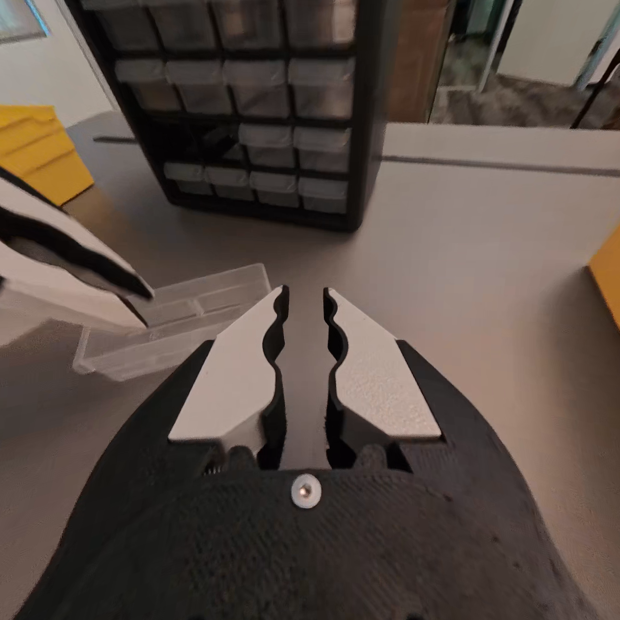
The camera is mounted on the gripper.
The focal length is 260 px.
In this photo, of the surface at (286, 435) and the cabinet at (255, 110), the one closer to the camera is the surface at (286, 435).
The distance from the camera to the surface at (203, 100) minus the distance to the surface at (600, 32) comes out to -2162 millimeters.
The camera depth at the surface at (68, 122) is 2410 millimeters.
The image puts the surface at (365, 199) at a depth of 280 millimeters.
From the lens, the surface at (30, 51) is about 2105 millimeters away.
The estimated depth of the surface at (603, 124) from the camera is 2126 millimeters.
